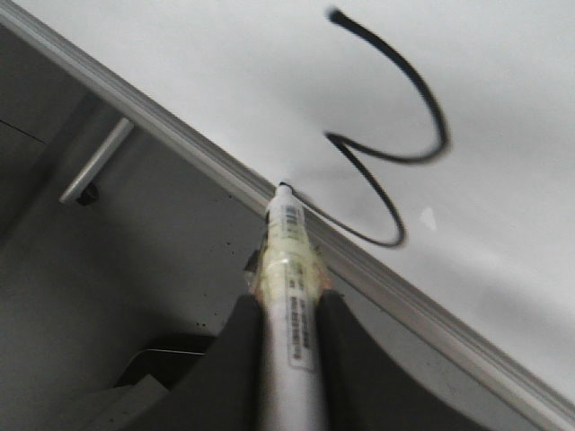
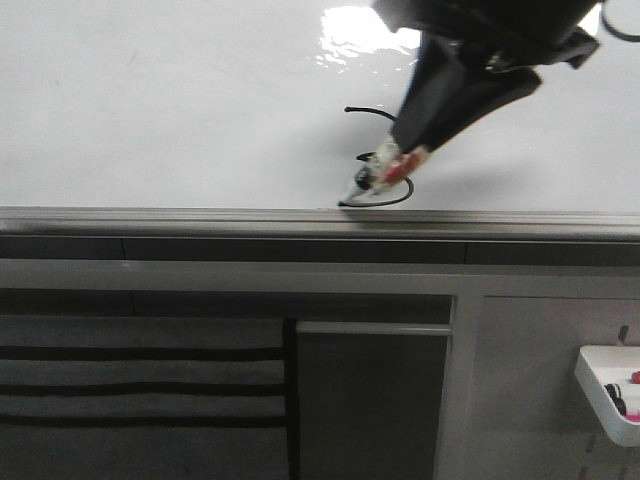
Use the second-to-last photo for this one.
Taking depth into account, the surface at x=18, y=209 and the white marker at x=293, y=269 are 48.5 inches apart.
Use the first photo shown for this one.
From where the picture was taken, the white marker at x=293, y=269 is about 4.8 inches away.
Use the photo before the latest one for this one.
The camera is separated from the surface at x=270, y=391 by 3.4 inches.
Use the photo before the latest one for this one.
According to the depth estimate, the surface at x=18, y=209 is 44.8 inches from the camera.
